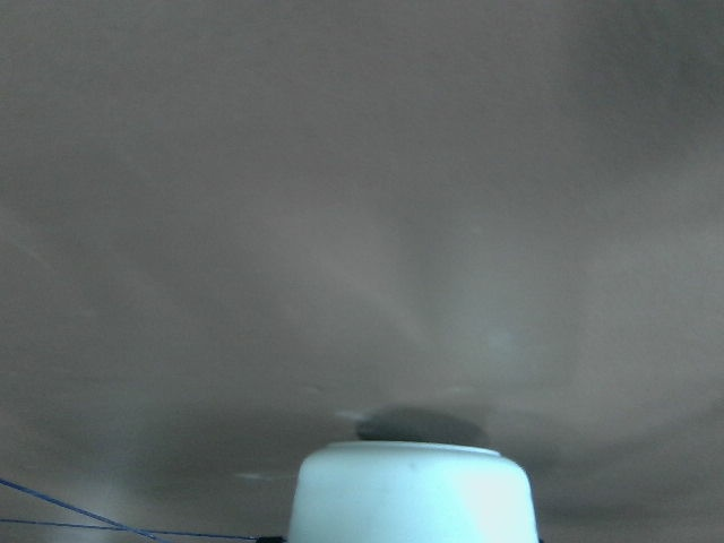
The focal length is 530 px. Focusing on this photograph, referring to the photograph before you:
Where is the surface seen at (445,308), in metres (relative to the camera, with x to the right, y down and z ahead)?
(0.015, 0.006, 0.094)

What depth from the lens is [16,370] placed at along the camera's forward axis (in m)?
0.139

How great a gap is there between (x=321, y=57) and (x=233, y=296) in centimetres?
5.4

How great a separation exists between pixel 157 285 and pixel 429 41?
6.7cm

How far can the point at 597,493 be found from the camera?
7.16 inches

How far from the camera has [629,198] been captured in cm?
6.8

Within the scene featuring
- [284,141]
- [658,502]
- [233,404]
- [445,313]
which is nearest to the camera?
[284,141]

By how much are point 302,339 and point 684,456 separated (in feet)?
0.370

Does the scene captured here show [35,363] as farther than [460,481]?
Yes

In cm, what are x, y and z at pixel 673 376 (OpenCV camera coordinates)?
(6.3, 2.1, 10.7)

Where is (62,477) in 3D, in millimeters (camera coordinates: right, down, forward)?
(-140, 95, 244)

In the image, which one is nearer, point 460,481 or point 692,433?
point 460,481

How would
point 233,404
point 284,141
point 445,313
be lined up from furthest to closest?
point 233,404 > point 445,313 > point 284,141

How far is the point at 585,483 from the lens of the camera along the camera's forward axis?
0.173 m

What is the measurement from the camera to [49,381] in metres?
0.143

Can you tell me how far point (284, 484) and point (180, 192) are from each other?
0.169 meters

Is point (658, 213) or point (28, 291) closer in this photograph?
point (658, 213)

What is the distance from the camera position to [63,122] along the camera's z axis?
2.62 inches

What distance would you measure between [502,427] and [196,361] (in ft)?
0.262

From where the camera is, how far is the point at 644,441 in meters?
0.138

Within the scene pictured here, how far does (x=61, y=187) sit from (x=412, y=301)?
5.8 cm

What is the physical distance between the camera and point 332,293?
9.4 centimetres

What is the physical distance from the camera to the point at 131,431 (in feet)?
0.570
